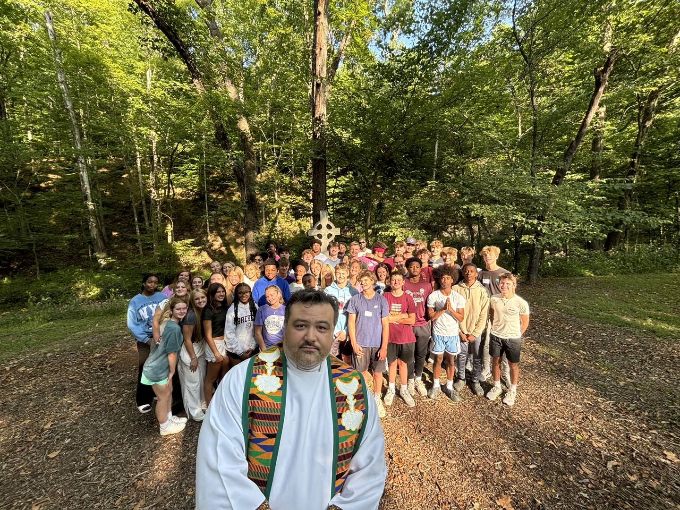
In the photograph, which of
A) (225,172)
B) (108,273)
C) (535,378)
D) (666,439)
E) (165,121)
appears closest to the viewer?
(666,439)

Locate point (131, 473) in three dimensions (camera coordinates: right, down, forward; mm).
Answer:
(-2229, 2340, 2793)

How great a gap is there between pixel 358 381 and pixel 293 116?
410 inches

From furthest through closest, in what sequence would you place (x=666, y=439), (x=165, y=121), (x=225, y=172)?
(x=225, y=172), (x=165, y=121), (x=666, y=439)

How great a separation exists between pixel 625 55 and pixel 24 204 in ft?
77.7

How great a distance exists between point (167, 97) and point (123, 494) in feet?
33.9

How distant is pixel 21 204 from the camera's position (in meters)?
10.6

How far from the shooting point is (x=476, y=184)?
29.5 feet

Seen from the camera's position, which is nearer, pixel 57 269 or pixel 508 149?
pixel 508 149

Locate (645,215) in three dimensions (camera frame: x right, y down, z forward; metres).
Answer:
(11.45, -1.49, 9.78)

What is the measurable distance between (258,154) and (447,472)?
12.9 metres

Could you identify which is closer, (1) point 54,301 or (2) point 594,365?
(2) point 594,365

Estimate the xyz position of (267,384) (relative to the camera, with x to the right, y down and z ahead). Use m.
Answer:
(-0.41, 0.73, 1.47)

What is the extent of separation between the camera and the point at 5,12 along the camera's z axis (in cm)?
911

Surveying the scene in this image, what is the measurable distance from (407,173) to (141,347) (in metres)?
11.1

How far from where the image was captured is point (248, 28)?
12359mm

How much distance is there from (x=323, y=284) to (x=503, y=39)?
10.5m

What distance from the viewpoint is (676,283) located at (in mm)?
9719

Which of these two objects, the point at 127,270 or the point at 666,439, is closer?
the point at 666,439

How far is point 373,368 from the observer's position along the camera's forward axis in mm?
3811

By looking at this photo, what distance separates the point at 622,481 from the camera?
8.87ft

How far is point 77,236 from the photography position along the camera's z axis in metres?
12.0

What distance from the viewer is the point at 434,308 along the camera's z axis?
3.98 m
